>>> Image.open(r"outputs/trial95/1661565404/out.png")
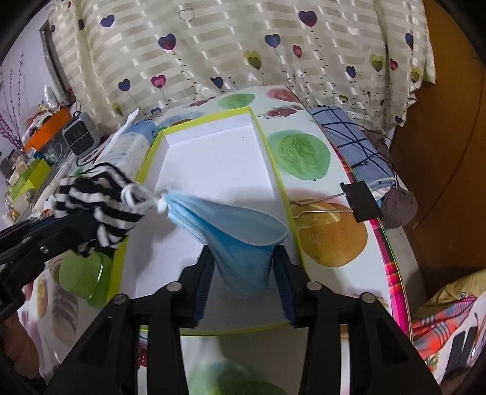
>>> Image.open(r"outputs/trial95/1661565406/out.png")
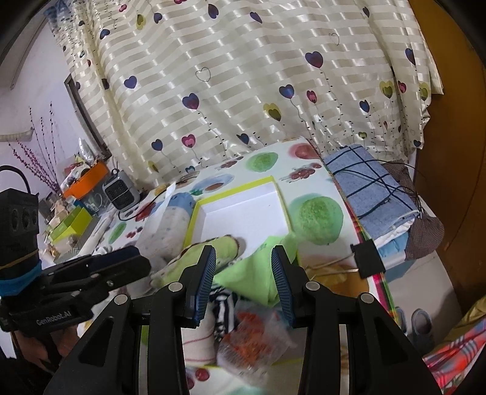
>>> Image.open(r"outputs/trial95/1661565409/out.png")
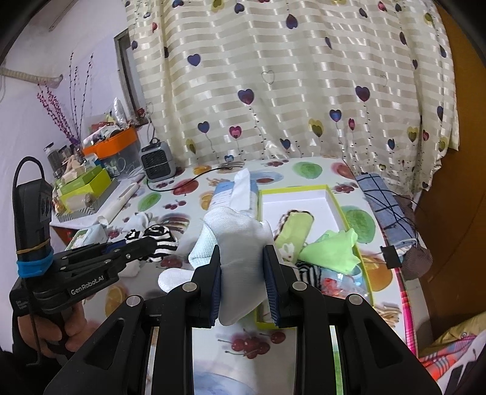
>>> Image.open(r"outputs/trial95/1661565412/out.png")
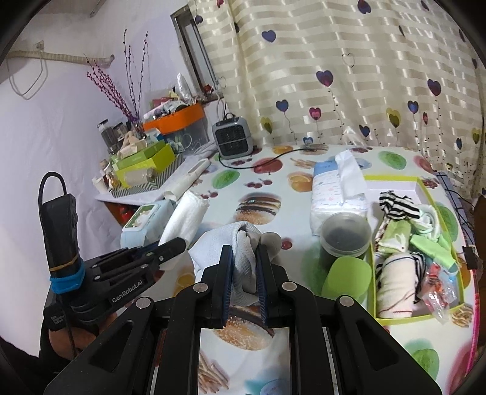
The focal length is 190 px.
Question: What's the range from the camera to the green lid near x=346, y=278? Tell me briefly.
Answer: The green lid near x=346, y=278 sits about 15.8 centimetres away.

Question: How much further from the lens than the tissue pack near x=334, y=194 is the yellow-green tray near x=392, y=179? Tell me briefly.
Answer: Roughly 4.2 centimetres farther from the camera.

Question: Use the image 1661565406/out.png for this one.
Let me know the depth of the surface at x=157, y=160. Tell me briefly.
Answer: Looks like 66.1 centimetres.

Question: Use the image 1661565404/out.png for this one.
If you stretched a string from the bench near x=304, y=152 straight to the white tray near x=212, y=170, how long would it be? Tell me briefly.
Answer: Looks like 11.6 centimetres.

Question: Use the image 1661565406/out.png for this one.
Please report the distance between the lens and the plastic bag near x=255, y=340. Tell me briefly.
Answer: I'd estimate 11.8 centimetres.

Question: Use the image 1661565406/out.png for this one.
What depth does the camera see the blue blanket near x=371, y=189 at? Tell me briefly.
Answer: It's about 46.3 centimetres away.

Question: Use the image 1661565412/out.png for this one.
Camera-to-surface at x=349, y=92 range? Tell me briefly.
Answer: 47.7 centimetres from the camera.

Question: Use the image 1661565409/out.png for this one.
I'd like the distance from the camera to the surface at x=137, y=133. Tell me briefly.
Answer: Roughly 78.2 centimetres from the viewpoint.

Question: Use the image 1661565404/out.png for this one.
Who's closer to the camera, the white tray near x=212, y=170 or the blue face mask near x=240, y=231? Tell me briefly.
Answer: The blue face mask, it seems.

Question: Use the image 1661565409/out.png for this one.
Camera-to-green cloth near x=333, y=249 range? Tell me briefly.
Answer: I'd say 23.6 centimetres.

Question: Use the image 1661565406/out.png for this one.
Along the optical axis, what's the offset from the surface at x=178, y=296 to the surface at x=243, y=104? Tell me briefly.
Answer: Something like 48.7 centimetres.

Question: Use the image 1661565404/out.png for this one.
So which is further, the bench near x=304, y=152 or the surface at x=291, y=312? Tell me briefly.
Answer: It would be the bench near x=304, y=152.

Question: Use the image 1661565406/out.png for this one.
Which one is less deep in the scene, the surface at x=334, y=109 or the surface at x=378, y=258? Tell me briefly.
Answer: The surface at x=378, y=258 is nearer.

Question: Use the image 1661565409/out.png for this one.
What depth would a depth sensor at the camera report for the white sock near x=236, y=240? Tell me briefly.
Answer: Depth: 10.9 centimetres.

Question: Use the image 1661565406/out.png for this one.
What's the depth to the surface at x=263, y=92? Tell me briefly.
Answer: The depth is 52.7 centimetres.

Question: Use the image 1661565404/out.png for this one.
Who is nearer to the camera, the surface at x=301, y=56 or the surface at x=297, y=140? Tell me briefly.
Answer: The surface at x=297, y=140 is nearer.

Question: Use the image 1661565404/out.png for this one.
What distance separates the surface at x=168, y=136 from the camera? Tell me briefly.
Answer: About 27.8 centimetres from the camera.

